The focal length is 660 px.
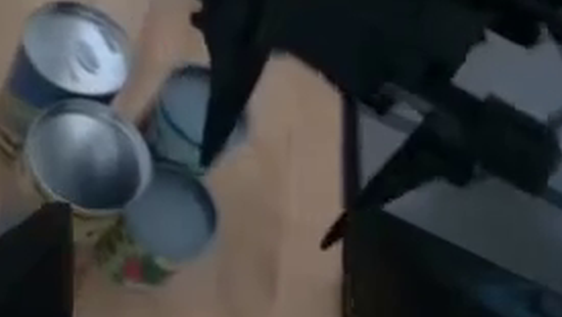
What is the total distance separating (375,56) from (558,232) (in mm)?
1973

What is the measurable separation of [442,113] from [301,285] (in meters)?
0.253

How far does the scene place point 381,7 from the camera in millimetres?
233

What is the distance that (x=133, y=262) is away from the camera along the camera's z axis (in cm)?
39.3

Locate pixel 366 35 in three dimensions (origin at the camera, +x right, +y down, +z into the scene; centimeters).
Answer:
(2.8, -4.1, 22.9)

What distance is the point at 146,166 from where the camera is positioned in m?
0.364

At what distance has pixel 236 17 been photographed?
30.6cm

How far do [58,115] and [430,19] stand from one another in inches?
7.94

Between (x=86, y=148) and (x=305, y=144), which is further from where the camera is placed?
(x=305, y=144)

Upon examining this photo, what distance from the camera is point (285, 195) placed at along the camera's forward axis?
0.533m

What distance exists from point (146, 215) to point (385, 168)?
162mm

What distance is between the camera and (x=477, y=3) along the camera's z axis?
0.251m

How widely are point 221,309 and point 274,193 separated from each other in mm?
113

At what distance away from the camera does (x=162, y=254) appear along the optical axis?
1.274ft

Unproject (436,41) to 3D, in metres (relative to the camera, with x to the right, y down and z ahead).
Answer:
(0.052, -0.040, 0.238)

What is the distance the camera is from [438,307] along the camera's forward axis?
84mm

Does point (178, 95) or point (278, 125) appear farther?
point (278, 125)

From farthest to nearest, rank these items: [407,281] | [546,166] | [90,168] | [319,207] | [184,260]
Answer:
1. [319,207]
2. [184,260]
3. [90,168]
4. [546,166]
5. [407,281]

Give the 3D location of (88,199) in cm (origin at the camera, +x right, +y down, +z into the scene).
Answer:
(-9.8, 2.1, 32.8)

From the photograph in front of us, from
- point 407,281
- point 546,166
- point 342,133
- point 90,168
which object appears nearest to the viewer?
point 407,281

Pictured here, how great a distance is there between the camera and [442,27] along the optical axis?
240 millimetres

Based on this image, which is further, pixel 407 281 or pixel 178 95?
pixel 178 95

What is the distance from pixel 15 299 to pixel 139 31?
489 millimetres
